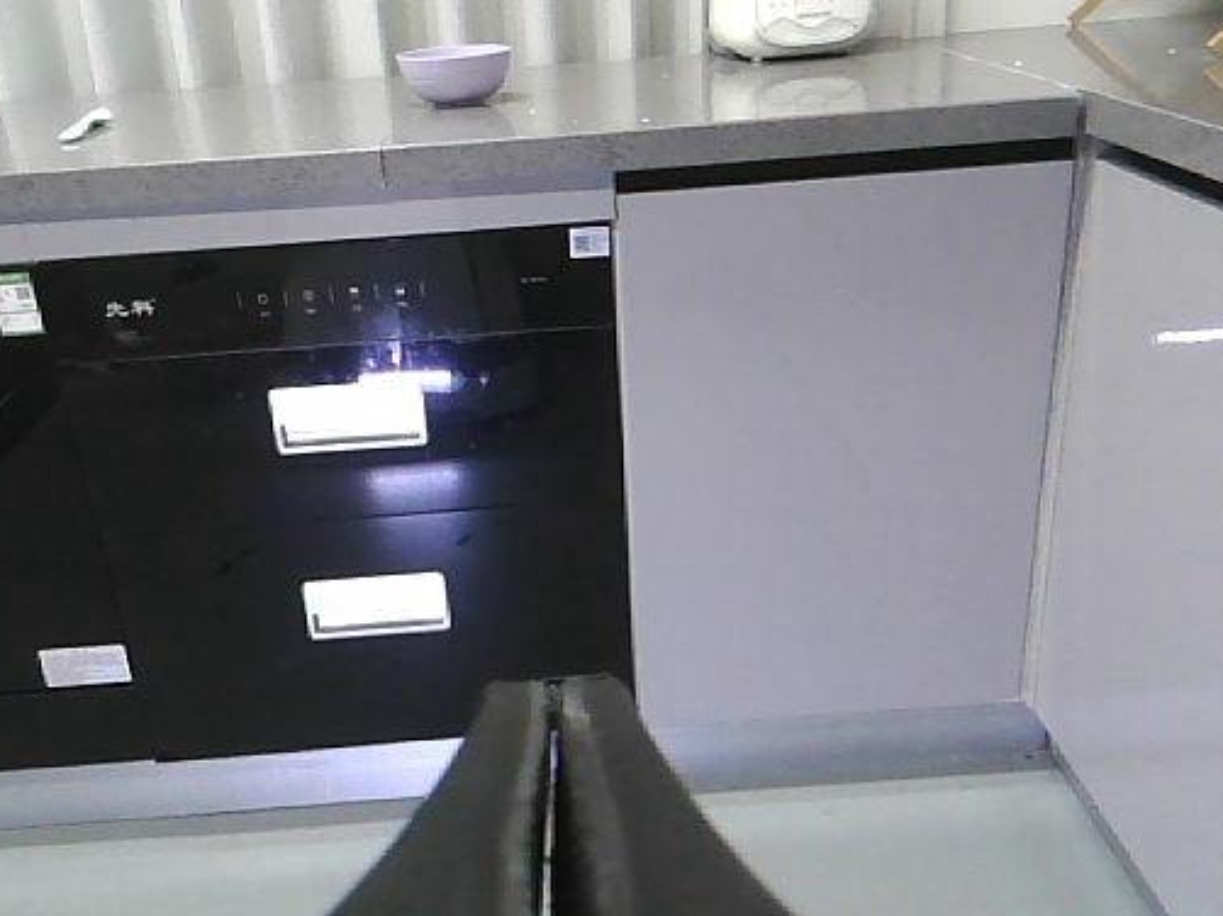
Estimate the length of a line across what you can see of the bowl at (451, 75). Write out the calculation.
Actual size ≈ 11.5 cm
Edges: (403, 75), (505, 75)
Apparent size = 505 - 403 = 102 px
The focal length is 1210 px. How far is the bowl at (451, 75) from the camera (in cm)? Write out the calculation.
Distance from the camera = focal length × actual size / apparent size = 1210 × 11.5 / 102 = 136.4 cm
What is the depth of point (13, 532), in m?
1.332
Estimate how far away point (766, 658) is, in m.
1.439
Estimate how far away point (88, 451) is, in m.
1.298
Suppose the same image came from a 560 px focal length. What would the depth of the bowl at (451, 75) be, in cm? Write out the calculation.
Distance from the camera = focal length × actual size / apparent size = 560 × 11.5 / 102 = 63.1 cm
